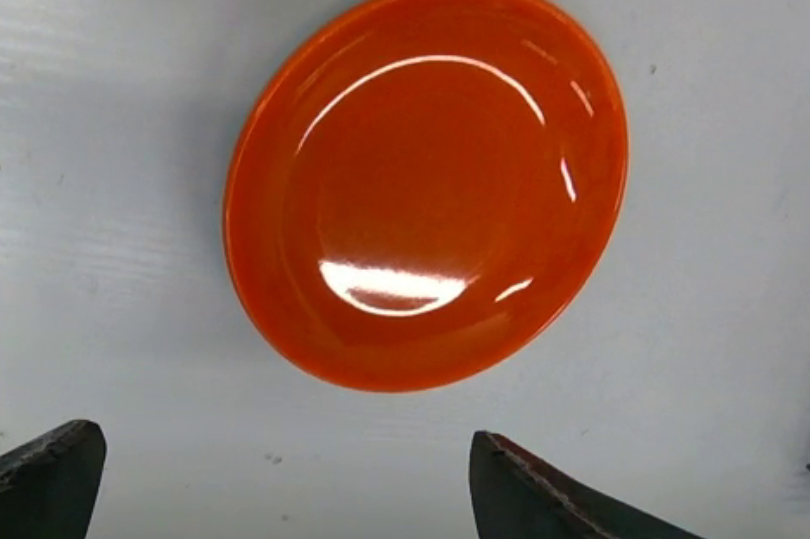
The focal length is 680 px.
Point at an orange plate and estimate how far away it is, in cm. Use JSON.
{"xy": [425, 187], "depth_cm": 25.1}
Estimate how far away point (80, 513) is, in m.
0.140
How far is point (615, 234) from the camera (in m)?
0.289
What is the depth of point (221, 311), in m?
0.270
